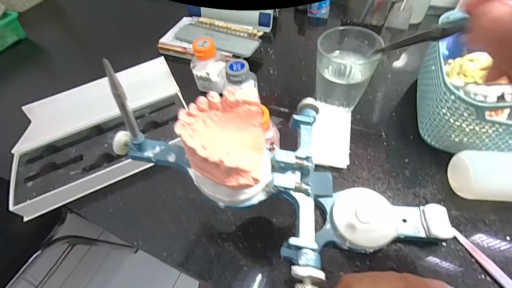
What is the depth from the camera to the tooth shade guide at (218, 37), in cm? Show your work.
Edges: (177, 30), (256, 51)
True span parallel to the image plane ≈ 13.8 cm
Apparent span = √((256 - 177)² + (51 - 30)²) = 82 px
Focal length ≈ 250 px
Distance = focal length · true span / apparent span = 250 · 13.8 / 82 = 42.1 cm
